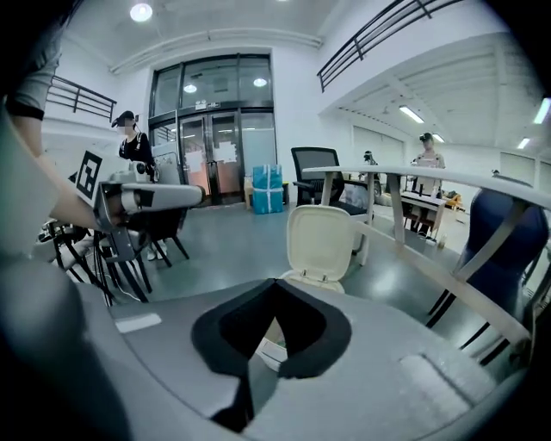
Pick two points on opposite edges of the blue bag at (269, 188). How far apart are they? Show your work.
Real size ≈ 53.5 cm
Edges: (253, 189), (282, 188)
Apparent size = √((282 − 253)² + (189 − 188)²) = 29 px
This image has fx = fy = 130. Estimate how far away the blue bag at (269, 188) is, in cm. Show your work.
Distance from the camera = focal length × real size ÷ apparent size = 130 × 53.5 ÷ 29 = 239.8 cm
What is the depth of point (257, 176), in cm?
223.3
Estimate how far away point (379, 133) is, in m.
3.337
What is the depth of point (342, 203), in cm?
113.0
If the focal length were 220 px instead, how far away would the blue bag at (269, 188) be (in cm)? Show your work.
Distance from the camera = focal length × real size ÷ apparent size = 220 × 53.5 ÷ 29 = 405.9 cm
